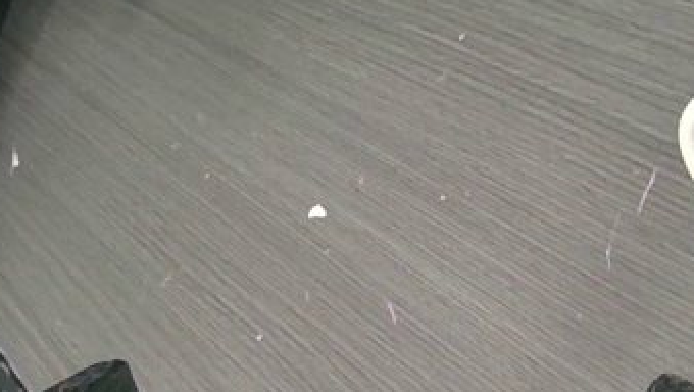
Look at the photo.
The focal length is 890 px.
Which is closer to where the photo was taken from, the point at [156, 103] or the point at [348, 225]?

the point at [348, 225]

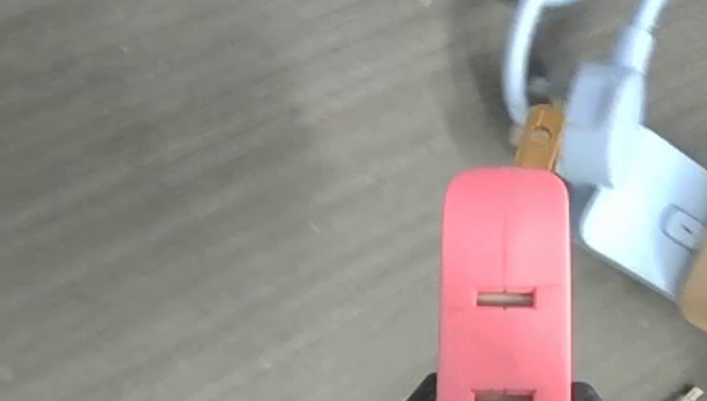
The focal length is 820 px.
Which is closer to where the photo was taken from, the point at [609, 398] or the point at [615, 65]?

the point at [615, 65]

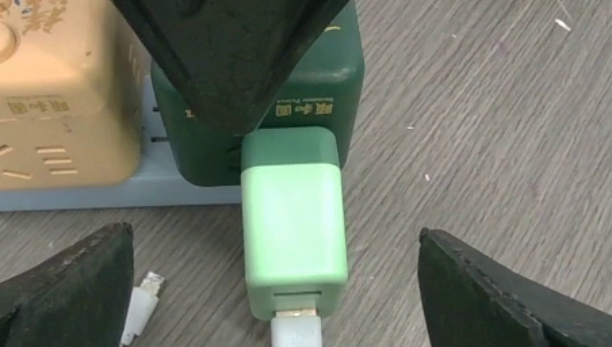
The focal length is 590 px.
Which is closer to where the photo was taken from, the point at [561, 254] or the point at [547, 105]?

the point at [561, 254]

